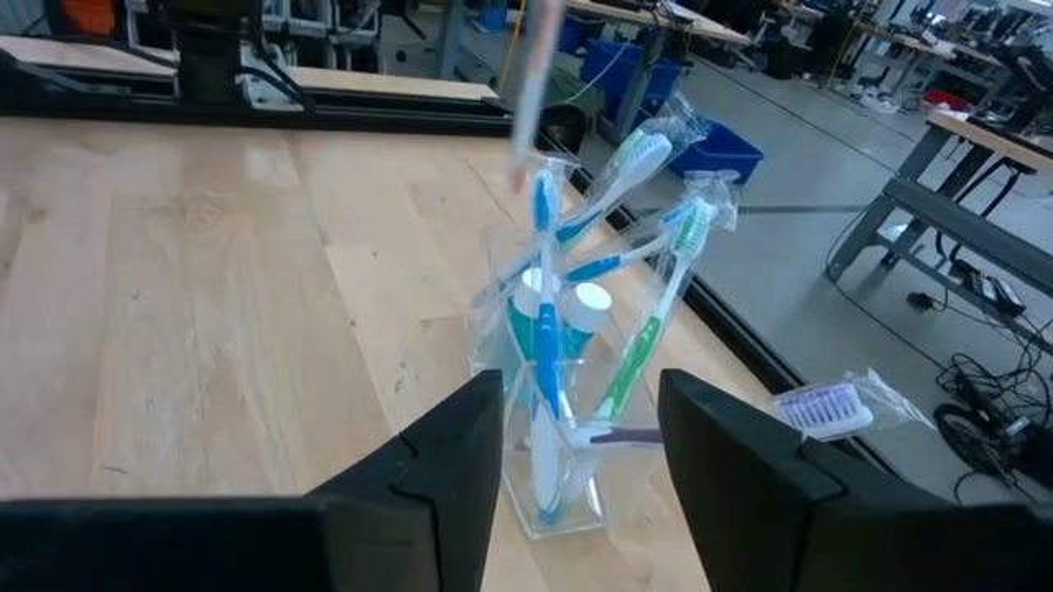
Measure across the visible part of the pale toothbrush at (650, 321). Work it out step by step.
Actual size ≈ 12.4 cm
Opposite edges: (605, 419), (706, 203)
Size in pixels = √((706 − 605)² + (419 − 203)²) = 238 px
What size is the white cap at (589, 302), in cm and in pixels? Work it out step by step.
Actual size ≈ 2.8 cm
Opposite edges: (579, 329), (596, 284)
Size in pixels = √((596 − 579)² + (329 − 284)²) = 48 px
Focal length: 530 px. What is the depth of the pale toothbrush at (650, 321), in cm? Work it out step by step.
Depth = focal length × actual size / size in pixels = 530 × 12.4 / 238 = 27.6 cm
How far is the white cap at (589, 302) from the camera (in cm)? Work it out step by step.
Depth = focal length × actual size / size in pixels = 530 × 2.8 / 48 = 30.9 cm
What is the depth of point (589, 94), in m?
2.992
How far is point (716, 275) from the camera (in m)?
2.289
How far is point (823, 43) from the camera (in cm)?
532.5
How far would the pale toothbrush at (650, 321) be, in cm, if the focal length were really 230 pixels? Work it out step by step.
Depth = focal length × actual size / size in pixels = 230 × 12.4 / 238 = 12.0 cm
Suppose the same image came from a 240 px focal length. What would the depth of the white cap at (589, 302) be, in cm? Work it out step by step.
Depth = focal length × actual size / size in pixels = 240 × 2.8 / 48 = 14.0 cm
